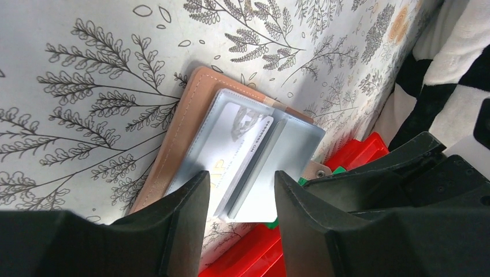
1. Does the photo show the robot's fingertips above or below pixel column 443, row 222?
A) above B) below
A
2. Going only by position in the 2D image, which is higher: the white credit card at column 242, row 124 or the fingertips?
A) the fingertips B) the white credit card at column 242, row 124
B
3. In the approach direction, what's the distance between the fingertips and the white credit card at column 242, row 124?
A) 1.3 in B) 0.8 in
B
